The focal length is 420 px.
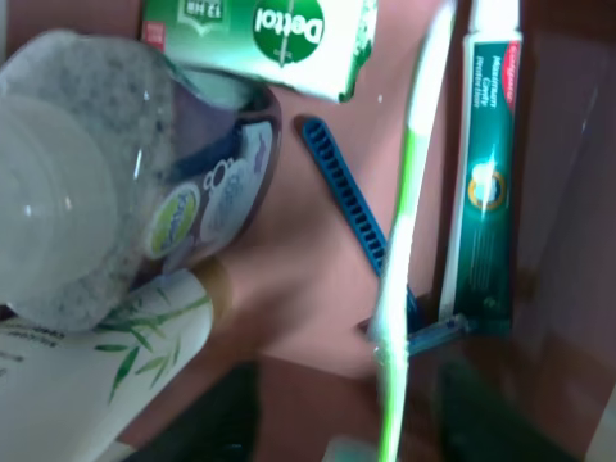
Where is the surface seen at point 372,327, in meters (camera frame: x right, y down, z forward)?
(0.031, 0.046, 0.198)

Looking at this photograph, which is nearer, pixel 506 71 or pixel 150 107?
pixel 150 107

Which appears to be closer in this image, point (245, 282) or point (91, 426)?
point (91, 426)

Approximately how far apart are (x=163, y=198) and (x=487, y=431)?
8.8 cm

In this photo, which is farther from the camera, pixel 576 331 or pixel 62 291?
pixel 576 331

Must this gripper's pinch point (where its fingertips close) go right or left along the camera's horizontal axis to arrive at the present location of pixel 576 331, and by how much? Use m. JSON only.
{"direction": "right", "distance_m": 0.086}

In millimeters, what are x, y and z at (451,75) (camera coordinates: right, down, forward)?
(61, -66, 172)

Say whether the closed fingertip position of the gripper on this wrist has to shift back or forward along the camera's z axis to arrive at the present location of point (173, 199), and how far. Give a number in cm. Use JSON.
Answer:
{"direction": "forward", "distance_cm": 1.9}

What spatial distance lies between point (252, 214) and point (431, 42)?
107 mm

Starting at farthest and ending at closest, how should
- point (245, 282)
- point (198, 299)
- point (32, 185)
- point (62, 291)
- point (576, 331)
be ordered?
point (245, 282) > point (198, 299) > point (576, 331) > point (62, 291) > point (32, 185)

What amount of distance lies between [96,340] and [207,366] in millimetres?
82

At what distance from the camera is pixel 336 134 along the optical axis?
18.9 centimetres

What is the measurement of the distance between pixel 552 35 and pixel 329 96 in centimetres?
9.4

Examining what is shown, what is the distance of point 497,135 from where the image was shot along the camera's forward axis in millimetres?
154

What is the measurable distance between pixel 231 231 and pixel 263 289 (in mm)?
48

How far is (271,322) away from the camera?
0.216 m

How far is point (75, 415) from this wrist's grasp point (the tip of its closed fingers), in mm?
71

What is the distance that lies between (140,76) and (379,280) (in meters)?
0.135

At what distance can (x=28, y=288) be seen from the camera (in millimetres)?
90

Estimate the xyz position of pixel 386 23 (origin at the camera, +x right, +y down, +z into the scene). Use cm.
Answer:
(3.4, -8.8, 17.4)

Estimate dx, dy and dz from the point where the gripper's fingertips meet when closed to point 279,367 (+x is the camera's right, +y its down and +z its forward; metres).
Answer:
(-0.020, 0.035, 0.117)

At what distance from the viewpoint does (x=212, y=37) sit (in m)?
0.162

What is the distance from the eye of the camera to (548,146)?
17.0 centimetres

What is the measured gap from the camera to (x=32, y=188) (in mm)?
80

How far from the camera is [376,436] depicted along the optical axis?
173 mm

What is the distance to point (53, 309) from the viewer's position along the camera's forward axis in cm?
11.2

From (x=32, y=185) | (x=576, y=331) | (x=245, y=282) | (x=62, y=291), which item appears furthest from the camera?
(x=245, y=282)
